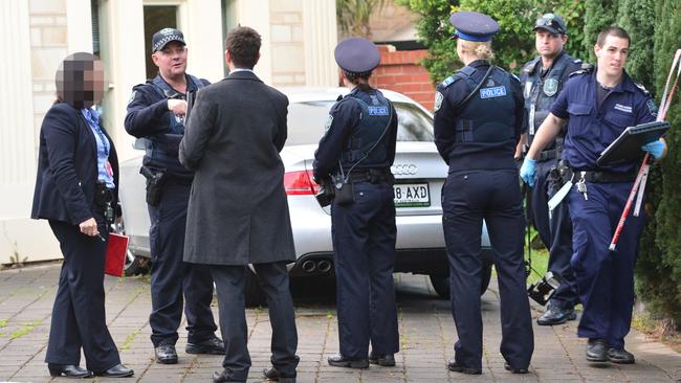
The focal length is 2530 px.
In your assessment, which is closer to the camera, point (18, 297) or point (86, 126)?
point (86, 126)

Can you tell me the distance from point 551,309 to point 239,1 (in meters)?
9.87

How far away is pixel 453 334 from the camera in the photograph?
16.8 m

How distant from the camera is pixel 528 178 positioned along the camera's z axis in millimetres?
15930

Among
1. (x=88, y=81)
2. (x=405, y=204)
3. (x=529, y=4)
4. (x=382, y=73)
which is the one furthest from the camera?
(x=382, y=73)

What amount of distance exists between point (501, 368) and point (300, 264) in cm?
306

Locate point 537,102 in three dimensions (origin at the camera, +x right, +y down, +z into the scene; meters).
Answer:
(1.40, -0.63, 17.92)

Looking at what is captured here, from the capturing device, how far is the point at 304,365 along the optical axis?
48.6 feet

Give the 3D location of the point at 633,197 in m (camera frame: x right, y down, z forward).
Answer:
(1.68, 0.03, 14.52)

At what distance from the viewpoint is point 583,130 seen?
1479 cm

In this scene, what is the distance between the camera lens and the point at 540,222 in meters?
18.3

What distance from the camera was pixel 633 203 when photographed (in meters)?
14.8

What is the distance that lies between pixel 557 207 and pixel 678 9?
2914 millimetres

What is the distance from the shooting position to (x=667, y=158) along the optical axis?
49.5ft

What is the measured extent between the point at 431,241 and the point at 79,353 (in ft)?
13.5

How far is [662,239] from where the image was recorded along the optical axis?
1545cm

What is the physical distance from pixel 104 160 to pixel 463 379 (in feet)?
7.70

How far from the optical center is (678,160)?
48.8 feet

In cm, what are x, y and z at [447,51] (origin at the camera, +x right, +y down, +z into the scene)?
(119, -155, 2798)

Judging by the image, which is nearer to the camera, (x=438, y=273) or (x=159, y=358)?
(x=159, y=358)

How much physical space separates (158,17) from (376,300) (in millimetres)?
12184

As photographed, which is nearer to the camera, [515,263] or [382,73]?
[515,263]

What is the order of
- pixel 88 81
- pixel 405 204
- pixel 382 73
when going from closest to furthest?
pixel 88 81
pixel 405 204
pixel 382 73
